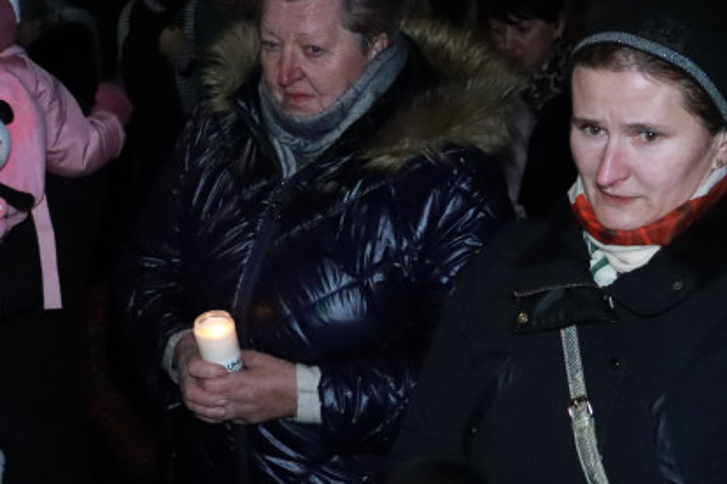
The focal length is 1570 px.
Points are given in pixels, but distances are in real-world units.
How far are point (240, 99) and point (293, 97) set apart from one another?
0.20m

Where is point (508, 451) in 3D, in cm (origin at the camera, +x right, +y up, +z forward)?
(23, -33, 245)

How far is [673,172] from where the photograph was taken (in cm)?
235

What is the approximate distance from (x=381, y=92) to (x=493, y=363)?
0.89m

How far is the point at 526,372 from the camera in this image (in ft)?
8.00

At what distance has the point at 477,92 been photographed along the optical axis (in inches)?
127

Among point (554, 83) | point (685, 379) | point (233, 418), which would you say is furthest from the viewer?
point (554, 83)

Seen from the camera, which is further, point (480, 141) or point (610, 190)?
point (480, 141)

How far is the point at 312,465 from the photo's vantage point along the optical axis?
3.16 meters

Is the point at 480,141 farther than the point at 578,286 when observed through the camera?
Yes

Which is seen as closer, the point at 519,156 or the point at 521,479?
the point at 521,479

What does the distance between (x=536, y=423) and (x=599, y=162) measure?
0.41m

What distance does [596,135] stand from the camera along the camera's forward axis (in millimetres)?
2395

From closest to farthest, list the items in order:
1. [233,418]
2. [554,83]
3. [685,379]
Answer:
[685,379] → [233,418] → [554,83]

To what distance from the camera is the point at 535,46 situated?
5.40 m

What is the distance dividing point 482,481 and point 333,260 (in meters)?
0.76

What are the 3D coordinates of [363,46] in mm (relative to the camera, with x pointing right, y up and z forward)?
(1, 397, 3222)

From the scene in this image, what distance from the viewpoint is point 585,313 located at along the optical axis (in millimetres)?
2350

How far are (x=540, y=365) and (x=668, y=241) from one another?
0.90 ft

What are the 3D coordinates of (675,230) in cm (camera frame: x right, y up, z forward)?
(47, 2, 235)

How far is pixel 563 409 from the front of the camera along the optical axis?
2381mm

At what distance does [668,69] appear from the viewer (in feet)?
7.63

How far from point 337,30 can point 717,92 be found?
1045 millimetres
